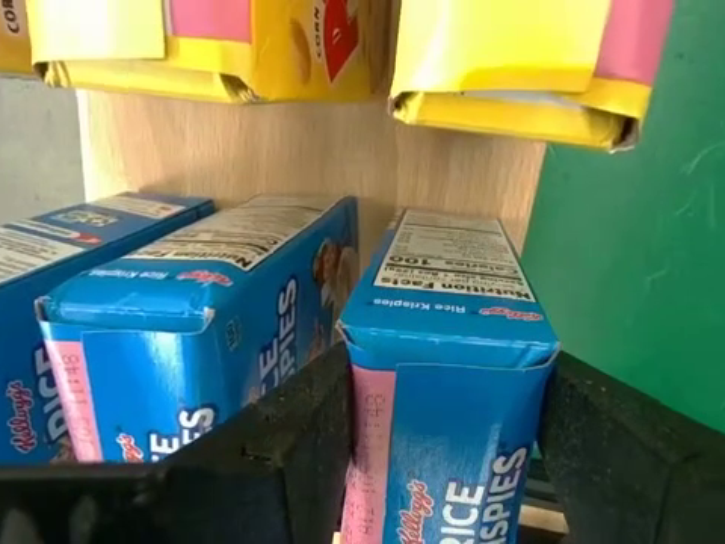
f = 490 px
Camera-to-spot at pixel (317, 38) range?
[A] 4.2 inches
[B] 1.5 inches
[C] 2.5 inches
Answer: [A] 4.2 inches
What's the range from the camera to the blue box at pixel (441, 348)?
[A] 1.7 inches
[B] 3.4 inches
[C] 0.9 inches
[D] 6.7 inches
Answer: [B] 3.4 inches
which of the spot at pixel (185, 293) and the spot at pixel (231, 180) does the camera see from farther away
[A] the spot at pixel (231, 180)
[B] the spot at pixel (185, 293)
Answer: [A] the spot at pixel (231, 180)
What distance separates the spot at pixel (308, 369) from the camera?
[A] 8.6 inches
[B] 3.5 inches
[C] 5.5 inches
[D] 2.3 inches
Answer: [B] 3.5 inches
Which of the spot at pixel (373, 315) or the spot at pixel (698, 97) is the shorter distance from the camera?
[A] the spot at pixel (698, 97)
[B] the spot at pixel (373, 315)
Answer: [B] the spot at pixel (373, 315)
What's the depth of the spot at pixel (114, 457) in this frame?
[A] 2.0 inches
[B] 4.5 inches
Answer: [B] 4.5 inches
